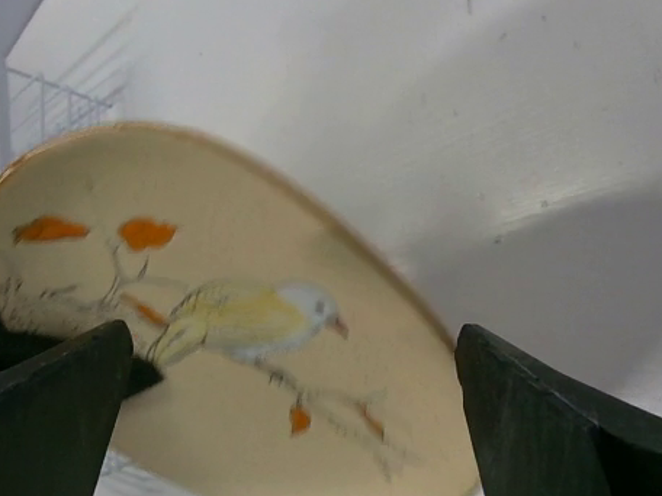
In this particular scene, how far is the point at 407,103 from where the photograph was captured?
318 mm

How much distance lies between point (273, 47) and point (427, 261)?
193mm

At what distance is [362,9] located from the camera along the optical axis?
1.114ft

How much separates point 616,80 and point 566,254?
0.08 meters

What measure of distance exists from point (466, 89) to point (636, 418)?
0.23m

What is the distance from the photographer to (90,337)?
12.6 centimetres

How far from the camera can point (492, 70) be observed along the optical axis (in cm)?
28.2

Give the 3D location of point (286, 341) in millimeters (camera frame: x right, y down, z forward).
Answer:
(-16, 33, 202)

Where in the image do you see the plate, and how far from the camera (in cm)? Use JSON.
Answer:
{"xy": [257, 367], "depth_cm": 21.8}

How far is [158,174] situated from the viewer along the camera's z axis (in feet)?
0.57

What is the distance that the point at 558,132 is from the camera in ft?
0.85

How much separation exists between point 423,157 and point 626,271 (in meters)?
0.12

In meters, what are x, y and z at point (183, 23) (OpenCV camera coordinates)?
(-0.124, -0.188, 0.478)

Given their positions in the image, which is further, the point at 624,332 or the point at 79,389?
the point at 624,332

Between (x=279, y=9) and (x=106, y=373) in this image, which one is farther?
(x=279, y=9)

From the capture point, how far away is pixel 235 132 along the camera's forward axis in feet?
1.40

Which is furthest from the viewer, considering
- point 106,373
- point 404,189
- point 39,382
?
point 404,189

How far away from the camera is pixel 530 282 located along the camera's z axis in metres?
0.27
